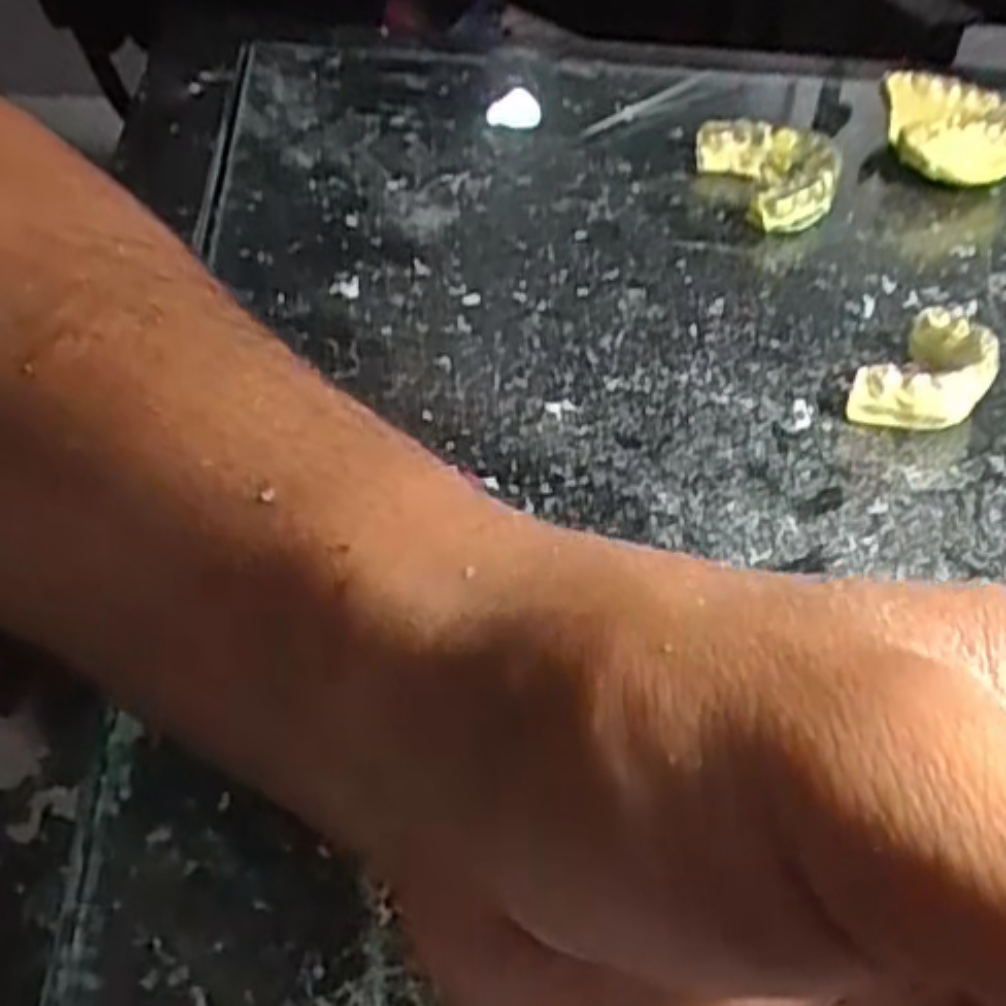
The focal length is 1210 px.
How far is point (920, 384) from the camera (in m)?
0.32
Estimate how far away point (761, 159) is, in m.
0.40
